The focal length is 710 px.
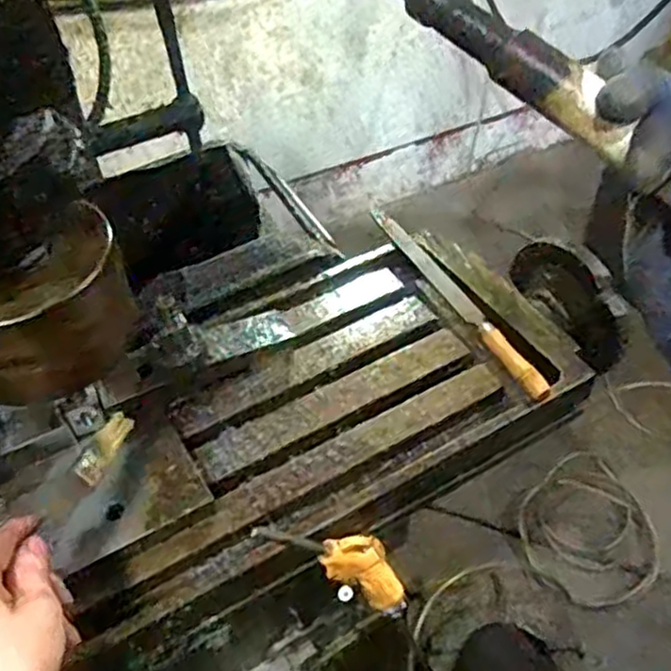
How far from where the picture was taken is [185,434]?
0.563 m

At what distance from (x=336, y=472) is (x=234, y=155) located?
419 mm

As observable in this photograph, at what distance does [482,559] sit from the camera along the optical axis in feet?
4.589

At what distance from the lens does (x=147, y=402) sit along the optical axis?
0.548m

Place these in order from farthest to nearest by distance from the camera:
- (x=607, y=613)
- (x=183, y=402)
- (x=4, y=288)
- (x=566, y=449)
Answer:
(x=566, y=449) → (x=607, y=613) → (x=183, y=402) → (x=4, y=288)

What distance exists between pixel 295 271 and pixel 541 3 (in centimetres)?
158.2

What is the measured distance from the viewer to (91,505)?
0.505m

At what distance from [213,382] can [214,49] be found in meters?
1.250

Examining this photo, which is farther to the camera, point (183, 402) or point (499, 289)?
point (499, 289)

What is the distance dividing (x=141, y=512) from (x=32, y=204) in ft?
0.735

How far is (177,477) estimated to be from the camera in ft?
1.689

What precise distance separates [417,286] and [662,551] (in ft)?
3.255

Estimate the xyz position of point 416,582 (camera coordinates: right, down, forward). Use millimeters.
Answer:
(153, 471, 1344)

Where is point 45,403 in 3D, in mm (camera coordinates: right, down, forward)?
(-215, 51, 524)

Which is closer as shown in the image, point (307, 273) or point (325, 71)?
point (307, 273)

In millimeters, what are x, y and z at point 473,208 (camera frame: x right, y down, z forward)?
(419, -385, 2142)

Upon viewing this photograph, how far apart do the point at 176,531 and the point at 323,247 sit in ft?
1.053

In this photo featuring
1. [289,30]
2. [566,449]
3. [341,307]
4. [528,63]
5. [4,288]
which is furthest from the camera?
[289,30]

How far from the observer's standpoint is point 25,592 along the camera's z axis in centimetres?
37.2

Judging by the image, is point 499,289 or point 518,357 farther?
point 499,289

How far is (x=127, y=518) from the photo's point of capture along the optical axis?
49.7 centimetres

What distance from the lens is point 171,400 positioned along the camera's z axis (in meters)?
0.566

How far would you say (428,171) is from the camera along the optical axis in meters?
2.175
